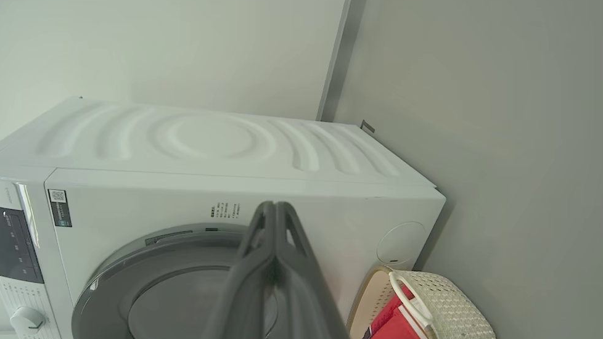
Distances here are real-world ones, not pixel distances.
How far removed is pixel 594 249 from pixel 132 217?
583 mm

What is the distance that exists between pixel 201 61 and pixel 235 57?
0.098m

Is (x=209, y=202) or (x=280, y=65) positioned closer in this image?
(x=209, y=202)

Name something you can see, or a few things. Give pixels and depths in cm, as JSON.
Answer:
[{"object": "white washing machine", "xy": [216, 147], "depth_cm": 49.2}, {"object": "cream basket", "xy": [462, 331], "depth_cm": 45.0}]

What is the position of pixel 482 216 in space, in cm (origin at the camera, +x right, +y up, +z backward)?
(29.8, -7.8, -53.9)

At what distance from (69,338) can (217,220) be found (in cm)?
34.9

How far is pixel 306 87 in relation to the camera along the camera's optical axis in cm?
99.6

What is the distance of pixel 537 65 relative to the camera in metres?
0.483

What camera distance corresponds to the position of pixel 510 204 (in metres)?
0.496

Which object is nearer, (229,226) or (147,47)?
(229,226)

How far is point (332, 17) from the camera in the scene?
2.980 ft

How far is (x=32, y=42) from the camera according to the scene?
0.695 m

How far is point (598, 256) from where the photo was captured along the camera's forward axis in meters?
0.381

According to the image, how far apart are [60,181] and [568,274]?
0.648 metres

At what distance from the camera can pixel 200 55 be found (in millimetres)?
849

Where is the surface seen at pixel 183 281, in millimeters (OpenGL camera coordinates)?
(-183, -174, -447)

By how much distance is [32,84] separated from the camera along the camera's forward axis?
2.427 ft

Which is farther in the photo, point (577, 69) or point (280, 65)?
point (280, 65)
